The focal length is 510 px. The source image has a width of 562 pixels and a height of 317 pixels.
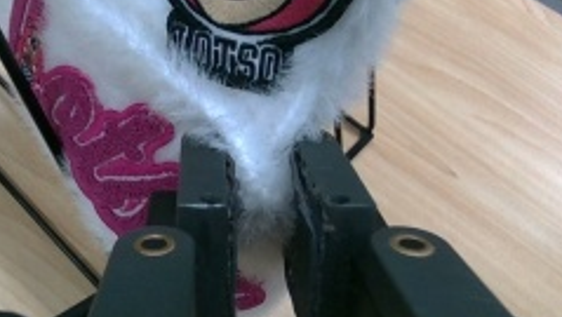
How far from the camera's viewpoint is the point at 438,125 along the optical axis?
306 mm

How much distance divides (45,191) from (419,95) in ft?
0.71

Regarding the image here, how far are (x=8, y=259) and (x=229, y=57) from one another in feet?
0.56

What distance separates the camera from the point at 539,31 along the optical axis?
0.37m

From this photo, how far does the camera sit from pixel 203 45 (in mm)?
91

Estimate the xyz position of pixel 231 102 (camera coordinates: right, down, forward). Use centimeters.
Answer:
(-0.9, -1.0, 9.4)

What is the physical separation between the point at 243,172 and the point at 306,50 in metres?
0.03

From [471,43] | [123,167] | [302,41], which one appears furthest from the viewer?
[471,43]

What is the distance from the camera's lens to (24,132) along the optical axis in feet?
0.77

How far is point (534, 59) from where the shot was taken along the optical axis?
356 millimetres

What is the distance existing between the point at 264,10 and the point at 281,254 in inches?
1.81

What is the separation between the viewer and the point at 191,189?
81 millimetres

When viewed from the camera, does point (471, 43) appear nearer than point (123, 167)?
No

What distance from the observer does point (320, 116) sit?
94mm

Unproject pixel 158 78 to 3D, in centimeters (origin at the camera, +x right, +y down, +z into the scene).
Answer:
(-2.3, -1.5, 9.3)

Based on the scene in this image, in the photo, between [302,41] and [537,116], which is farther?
[537,116]

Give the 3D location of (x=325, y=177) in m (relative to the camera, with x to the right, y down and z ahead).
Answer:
(0.007, 0.003, 0.087)

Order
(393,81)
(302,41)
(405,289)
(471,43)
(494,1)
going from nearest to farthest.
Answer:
(405,289) → (302,41) → (393,81) → (471,43) → (494,1)

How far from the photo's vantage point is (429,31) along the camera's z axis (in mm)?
345

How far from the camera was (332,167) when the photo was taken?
9.0 cm

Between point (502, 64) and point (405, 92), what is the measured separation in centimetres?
7.8

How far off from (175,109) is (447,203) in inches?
8.55

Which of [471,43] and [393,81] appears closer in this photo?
[393,81]
